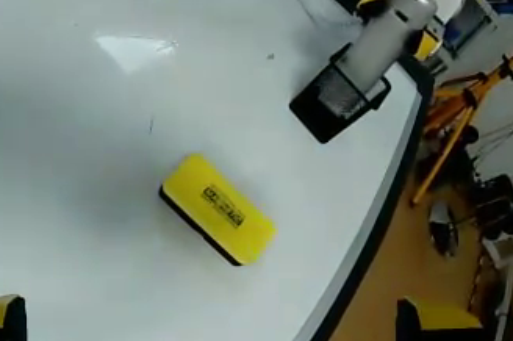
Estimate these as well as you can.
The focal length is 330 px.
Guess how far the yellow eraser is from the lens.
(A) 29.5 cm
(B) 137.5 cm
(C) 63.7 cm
(A) 29.5 cm

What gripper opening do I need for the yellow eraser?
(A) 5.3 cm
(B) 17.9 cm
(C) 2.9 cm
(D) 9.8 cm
(A) 5.3 cm

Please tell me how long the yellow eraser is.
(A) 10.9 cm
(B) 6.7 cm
(A) 10.9 cm

